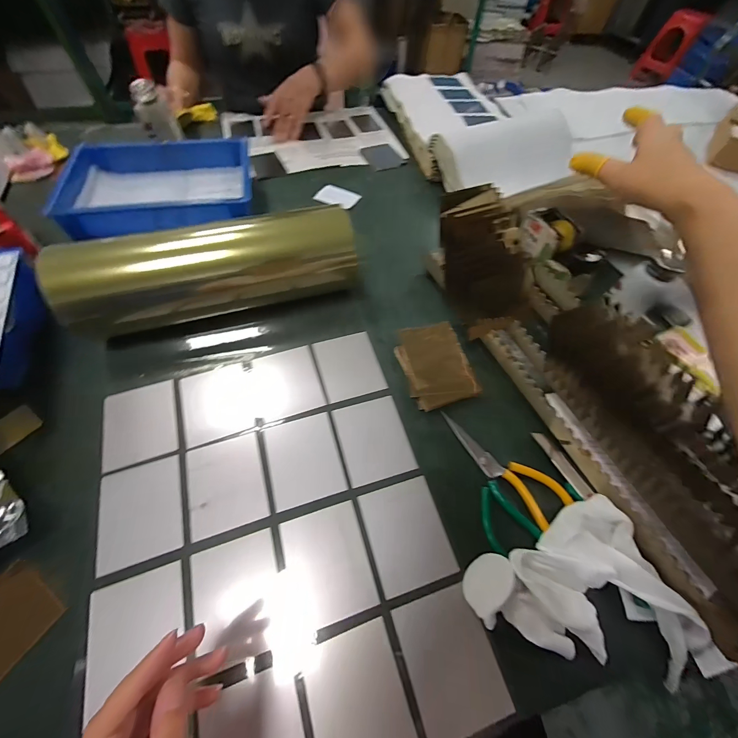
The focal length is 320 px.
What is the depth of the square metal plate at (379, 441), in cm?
40.0
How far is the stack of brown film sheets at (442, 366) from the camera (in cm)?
44.6
